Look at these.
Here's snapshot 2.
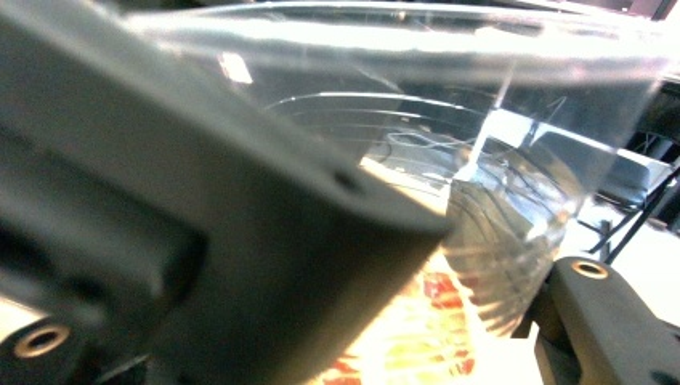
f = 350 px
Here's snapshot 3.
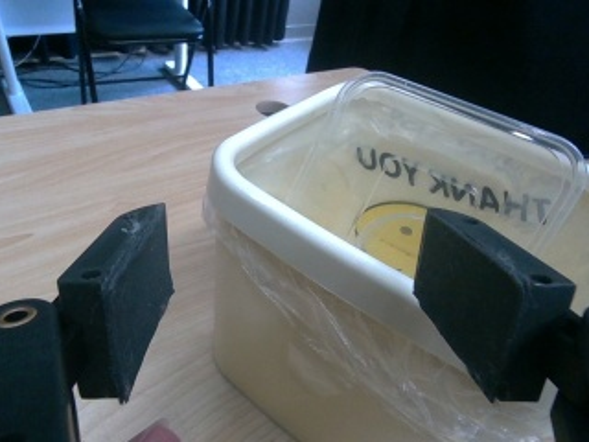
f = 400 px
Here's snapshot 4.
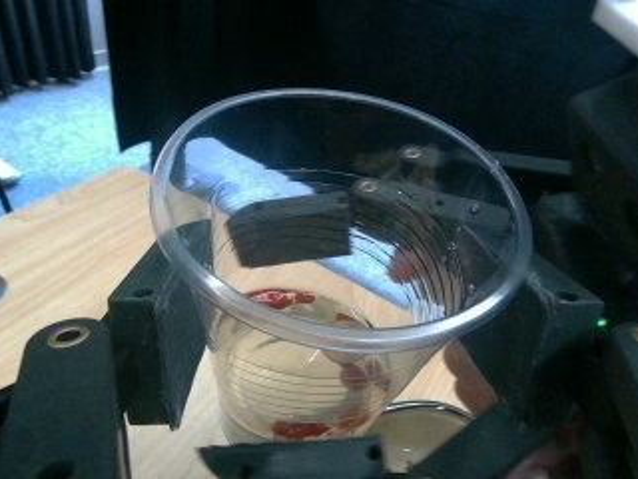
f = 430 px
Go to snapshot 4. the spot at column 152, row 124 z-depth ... 1.441 metres.
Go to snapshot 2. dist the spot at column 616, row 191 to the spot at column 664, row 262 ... 0.780 metres.
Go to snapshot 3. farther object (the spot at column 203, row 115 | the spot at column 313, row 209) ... The spot at column 203, row 115.
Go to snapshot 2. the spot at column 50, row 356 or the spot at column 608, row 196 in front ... The spot at column 50, row 356.
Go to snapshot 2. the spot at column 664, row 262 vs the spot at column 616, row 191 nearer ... The spot at column 616, row 191.
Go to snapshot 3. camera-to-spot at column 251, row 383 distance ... 0.221 metres.
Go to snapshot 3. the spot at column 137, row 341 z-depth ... 0.076 metres.
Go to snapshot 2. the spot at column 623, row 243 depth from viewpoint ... 1.157 metres.
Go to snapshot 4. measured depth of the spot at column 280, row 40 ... 1.292 metres.
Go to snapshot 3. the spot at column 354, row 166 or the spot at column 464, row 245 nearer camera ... The spot at column 464, row 245.
